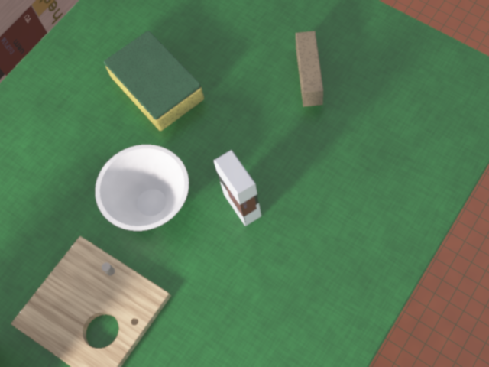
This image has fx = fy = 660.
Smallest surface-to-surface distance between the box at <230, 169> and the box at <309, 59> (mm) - 118mm
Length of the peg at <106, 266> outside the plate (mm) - 17mm
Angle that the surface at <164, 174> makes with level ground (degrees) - 58°
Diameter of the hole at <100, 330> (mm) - 35mm
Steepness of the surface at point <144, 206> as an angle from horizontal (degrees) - 0°
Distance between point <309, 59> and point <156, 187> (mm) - 217mm
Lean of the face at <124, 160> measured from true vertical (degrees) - 28°
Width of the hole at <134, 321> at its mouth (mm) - 7mm
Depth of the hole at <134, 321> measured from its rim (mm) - 5mm
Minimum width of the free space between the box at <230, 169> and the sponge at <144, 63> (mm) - 106mm
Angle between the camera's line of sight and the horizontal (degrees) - 66°
